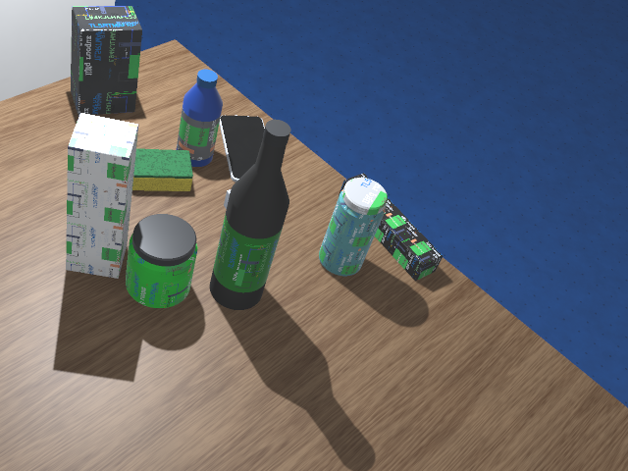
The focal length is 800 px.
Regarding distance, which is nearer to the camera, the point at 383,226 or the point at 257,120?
the point at 383,226

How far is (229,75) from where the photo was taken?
268.9 cm

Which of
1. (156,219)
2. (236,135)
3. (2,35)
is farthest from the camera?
(2,35)

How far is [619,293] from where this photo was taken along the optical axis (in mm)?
2410

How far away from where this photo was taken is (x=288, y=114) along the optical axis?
262.2 centimetres

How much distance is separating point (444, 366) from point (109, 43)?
69.6 cm

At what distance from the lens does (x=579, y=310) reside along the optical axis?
232.2cm

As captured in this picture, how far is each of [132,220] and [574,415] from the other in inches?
27.33

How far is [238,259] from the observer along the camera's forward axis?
103.7cm

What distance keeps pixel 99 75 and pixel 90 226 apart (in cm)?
33.8

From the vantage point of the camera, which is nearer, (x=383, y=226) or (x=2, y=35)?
(x=383, y=226)

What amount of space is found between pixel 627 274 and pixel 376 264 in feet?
5.001

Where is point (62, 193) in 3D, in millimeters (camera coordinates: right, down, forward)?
(-372, -62, 1182)

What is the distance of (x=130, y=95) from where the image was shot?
51.62 inches

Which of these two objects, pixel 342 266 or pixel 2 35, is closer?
pixel 342 266

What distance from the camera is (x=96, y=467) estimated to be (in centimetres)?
91.5

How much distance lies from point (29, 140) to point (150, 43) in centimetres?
155.3

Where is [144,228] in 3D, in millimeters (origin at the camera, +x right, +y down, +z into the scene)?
(-220, -10, 1037)

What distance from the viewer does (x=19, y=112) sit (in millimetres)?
1276

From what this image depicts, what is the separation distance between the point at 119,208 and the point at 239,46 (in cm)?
192.0

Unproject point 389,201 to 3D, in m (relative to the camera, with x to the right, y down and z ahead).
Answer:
(0.120, -0.054, 1.280)

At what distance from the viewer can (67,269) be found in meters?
1.089

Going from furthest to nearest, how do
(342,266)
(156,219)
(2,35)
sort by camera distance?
(2,35), (342,266), (156,219)
